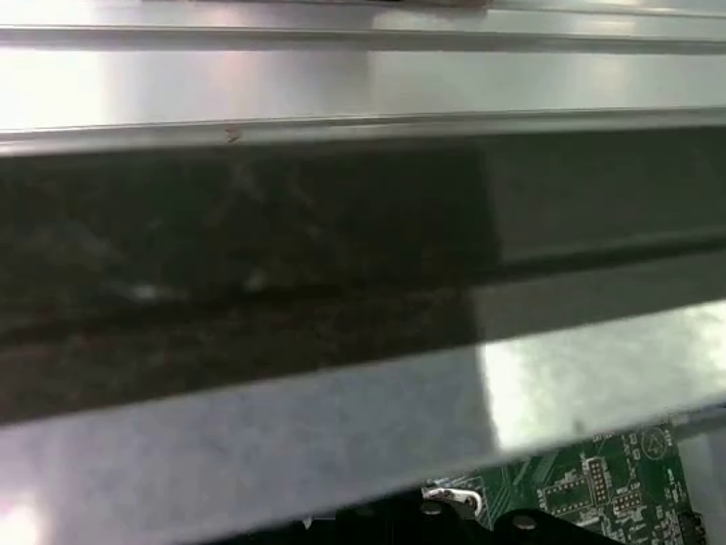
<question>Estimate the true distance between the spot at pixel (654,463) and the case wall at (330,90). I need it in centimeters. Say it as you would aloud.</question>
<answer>Twenty centimetres</answer>
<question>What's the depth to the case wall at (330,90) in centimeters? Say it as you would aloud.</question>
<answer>Twenty-two centimetres</answer>
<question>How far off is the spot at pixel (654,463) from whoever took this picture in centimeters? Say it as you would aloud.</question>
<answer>Twenty-one centimetres</answer>
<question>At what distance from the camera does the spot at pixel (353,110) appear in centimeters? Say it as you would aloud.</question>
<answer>Twenty-two centimetres</answer>
